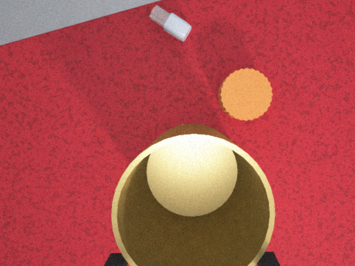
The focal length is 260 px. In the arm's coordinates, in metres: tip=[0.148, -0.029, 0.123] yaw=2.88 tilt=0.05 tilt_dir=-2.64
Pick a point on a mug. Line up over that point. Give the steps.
Mug: at (193, 208)
Spot straight below the gripper: (191, 203)
Gap right in the image ≈ 0.001 m
Gap up in the image ≈ -0.005 m
Image right, in the arm's axes = (cos(yaw), sin(yaw)) = (cos(2.88), sin(2.88)) = (-0.966, 0.259)
Image up, in the arm's axes = (-sin(yaw), cos(yaw)) = (-0.259, -0.966)
Move = gap right * image right + gap up * image up = 0.001 * (-0.966, 0.259) + (-0.005) * (-0.259, -0.966) = (0.000, 0.005) m
Target = tip + move = (0.148, -0.029) + (0.000, 0.005) = (0.148, -0.024) m
Length of the move = sqrt(0.000^2 + 0.005^2) = 0.005 m
Lined up to begin with (within 0.02 m)? 0.005 < 0.02, so yes
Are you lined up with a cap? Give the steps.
Cap: at (245, 94)
Spot straight below the gripper: (191, 203)
Gap right in the image ≈ 0.046 m
Gap up in the image ≈ 0.099 m
Image right, in the arm's axes = (cos(yaw), sin(yaw)) = (cos(2.88), sin(2.88)) = (-0.966, 0.259)
Image up, in the arm's axes = (-sin(yaw), cos(yaw)) = (-0.259, -0.966)
Move = gap right * image right + gap up * image up = 0.046 * (-0.966, 0.259) + 0.099 * (-0.259, -0.966) = (-0.070, -0.084) m
Target = tip + move = (0.148, -0.029) + (-0.070, -0.084) = (0.078, -0.113) m
Length of the move = sqrt((-0.070)^2 + (-0.084)^2) = 0.109 m
Lined up (within 0.02 m)? 0.109 >= 0.02, so no
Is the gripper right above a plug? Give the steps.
Plug: at (171, 22)
Spot straight below the gripper: (191, 203)
Gap right in the image ≈ -0.016 m
Gap up in the image ≈ 0.160 m
Image right, in the arm's axes = (cos(yaw), sin(yaw)) = (cos(2.88), sin(2.88)) = (-0.966, 0.259)
Image up, in the arm's axes = (-sin(yaw), cos(yaw)) = (-0.259, -0.966)
Move = gap right * image right + gap up * image up = -0.016 * (-0.966, 0.259) + 0.160 * (-0.259, -0.966) = (-0.026, -0.159) m
Target = tip + move = (0.148, -0.029) + (-0.026, -0.159) = (0.122, -0.188) m
Length of the move = sqrt((-0.026)^2 + (-0.159)^2) = 0.161 m
Lined up (within 0.02 m)? 0.161 >= 0.02, so no
